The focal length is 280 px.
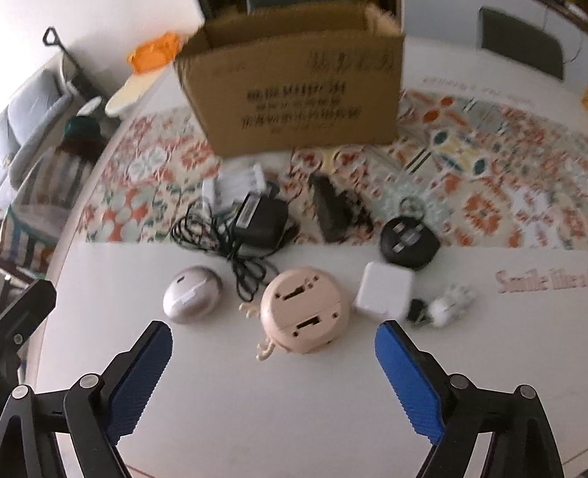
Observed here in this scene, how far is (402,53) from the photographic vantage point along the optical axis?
0.210m

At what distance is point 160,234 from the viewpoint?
1.000 ft

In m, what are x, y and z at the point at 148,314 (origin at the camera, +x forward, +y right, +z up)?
(0.256, -0.154, -0.080)

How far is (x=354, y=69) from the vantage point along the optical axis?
0.229m

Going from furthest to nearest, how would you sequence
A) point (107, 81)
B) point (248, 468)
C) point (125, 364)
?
1. point (107, 81)
2. point (248, 468)
3. point (125, 364)

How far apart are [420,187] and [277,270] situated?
18.6 centimetres

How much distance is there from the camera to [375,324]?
8.94 inches

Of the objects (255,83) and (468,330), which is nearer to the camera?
(468,330)

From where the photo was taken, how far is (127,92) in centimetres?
113.0

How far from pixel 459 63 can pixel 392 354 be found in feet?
2.125

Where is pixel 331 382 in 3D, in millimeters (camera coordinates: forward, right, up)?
(208, 33, -119)

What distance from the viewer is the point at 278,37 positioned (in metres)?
0.309

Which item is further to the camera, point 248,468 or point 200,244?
point 200,244

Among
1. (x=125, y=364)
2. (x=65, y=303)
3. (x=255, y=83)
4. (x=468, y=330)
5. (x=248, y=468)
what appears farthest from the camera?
(x=65, y=303)

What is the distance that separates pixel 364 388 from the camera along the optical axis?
0.662 feet

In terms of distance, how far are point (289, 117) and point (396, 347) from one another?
10.31 inches

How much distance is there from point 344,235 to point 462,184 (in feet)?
0.558

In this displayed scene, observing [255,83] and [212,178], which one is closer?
[255,83]

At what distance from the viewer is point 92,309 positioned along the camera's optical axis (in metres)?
0.267

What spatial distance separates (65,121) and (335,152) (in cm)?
199.4

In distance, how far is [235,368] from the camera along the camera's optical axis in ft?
0.729

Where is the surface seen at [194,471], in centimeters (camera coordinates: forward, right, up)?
(17.3, -8.6, -21.3)

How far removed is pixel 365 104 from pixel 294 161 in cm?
11.2
